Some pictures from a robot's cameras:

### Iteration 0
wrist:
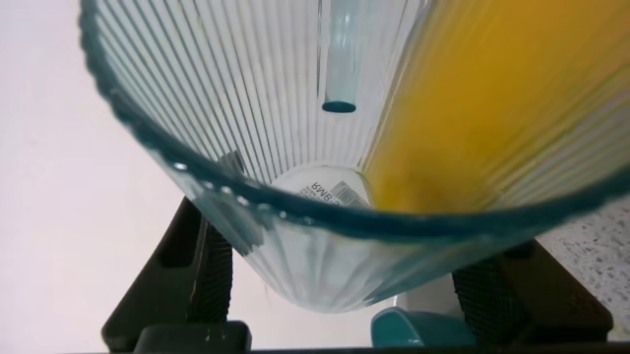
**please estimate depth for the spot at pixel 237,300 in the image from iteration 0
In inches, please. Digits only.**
19.2

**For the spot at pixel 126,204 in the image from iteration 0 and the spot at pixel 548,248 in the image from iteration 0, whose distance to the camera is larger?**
spot at pixel 126,204 in the image from iteration 0


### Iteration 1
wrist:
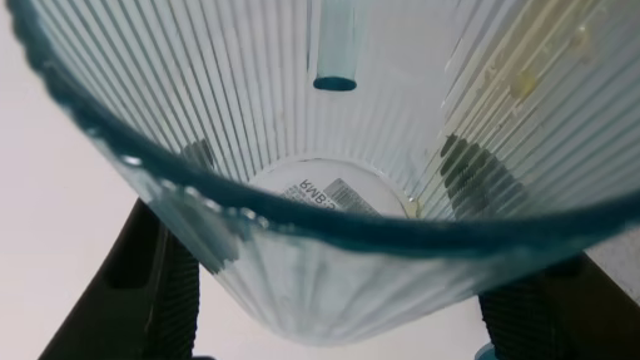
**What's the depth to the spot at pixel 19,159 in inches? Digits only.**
15.7

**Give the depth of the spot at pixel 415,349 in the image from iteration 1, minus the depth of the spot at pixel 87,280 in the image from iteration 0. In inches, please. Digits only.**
3.7

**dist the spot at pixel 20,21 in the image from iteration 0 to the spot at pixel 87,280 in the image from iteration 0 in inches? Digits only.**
13.2

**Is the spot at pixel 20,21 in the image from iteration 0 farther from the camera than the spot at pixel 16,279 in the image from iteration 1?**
Nope.

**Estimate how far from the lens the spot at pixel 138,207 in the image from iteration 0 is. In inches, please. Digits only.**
16.8

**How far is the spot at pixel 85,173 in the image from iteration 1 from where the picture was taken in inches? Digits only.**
16.3

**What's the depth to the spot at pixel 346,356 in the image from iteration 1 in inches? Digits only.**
20.7

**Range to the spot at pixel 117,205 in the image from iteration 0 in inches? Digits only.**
16.5

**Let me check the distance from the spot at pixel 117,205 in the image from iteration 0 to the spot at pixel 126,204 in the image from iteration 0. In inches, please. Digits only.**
0.4

